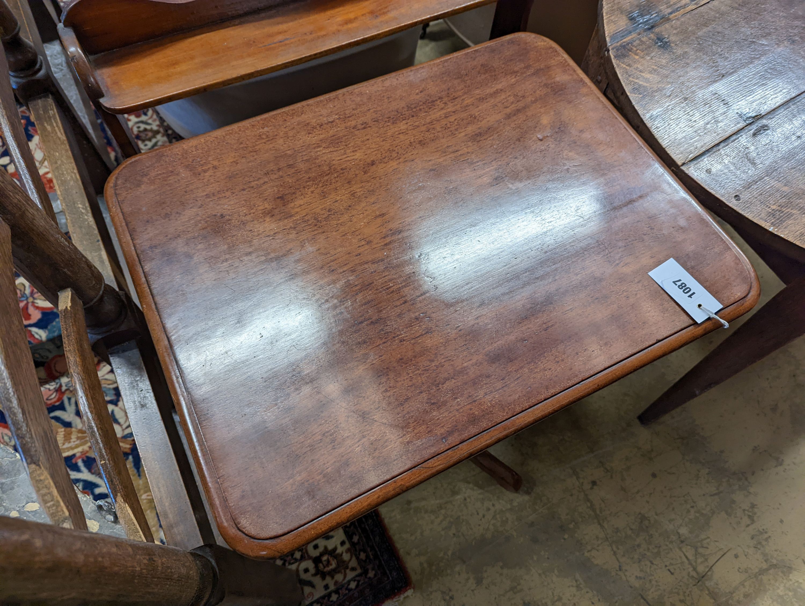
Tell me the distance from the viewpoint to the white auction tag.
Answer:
624 mm.
